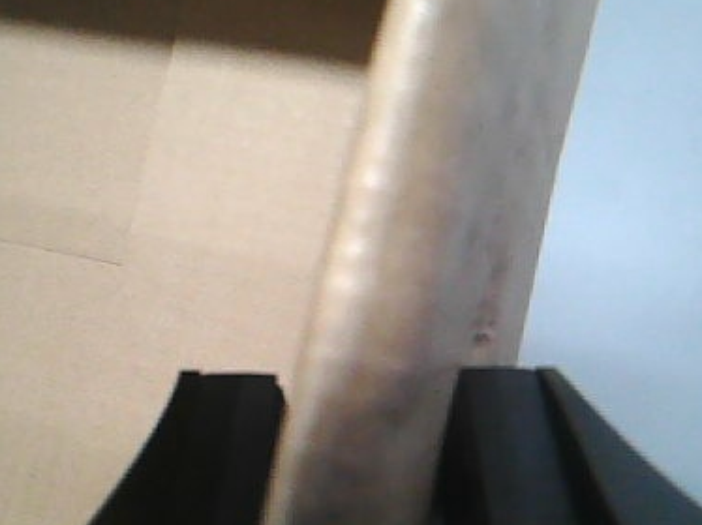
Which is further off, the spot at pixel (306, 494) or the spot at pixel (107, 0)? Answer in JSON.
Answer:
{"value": "spot at pixel (107, 0)"}
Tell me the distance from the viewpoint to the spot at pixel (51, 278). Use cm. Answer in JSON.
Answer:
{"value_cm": 33.2}
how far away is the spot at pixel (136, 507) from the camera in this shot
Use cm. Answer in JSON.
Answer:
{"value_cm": 9.2}
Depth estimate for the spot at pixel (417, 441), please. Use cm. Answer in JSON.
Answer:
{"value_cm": 9.9}
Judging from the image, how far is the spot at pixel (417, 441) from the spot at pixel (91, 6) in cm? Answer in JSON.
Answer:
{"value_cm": 29.8}
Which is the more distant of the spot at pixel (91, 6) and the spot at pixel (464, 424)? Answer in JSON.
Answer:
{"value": "spot at pixel (91, 6)"}
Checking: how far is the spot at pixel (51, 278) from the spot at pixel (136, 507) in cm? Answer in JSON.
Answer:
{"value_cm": 25.6}
